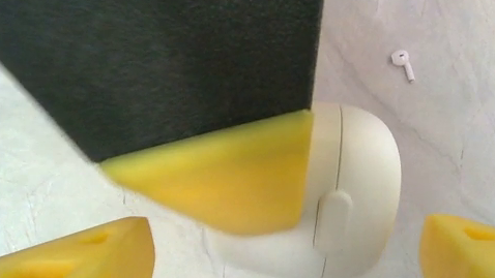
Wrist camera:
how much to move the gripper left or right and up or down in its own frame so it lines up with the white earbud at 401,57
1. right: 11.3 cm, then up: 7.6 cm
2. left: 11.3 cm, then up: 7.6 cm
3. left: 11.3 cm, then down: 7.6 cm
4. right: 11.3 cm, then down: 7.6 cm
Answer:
4
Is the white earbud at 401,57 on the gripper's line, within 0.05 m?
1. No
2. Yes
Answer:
1
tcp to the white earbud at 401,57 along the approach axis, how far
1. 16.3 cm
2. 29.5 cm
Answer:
2
